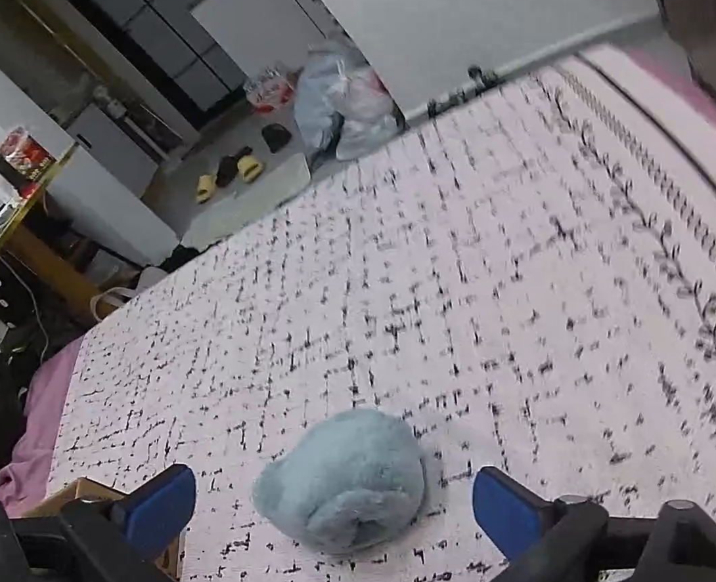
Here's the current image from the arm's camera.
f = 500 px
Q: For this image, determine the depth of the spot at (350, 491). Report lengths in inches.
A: The spot at (350, 491) sits 9.8 in from the camera.
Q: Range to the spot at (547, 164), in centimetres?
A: From the lens, the spot at (547, 164) is about 41.6 cm away.
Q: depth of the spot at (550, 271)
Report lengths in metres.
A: The depth of the spot at (550, 271) is 0.347 m.
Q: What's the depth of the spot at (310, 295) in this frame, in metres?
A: The spot at (310, 295) has a depth from the camera of 0.488 m.
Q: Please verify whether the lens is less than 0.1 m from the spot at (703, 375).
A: no
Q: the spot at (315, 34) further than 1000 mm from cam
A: yes
